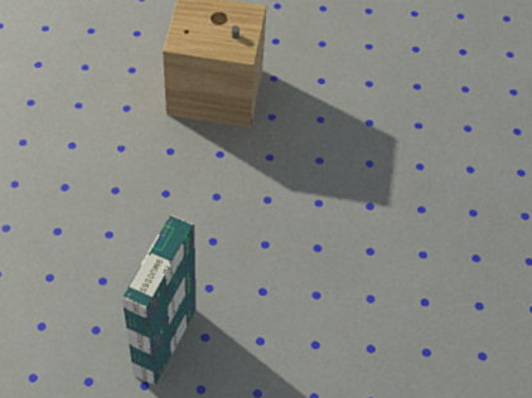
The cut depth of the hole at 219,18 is 0.008 meters.
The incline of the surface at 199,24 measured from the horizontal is 0 deg.
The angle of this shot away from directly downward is 31 deg.
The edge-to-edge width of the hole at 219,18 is 0.013 meters.
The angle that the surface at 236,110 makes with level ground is 90 deg.
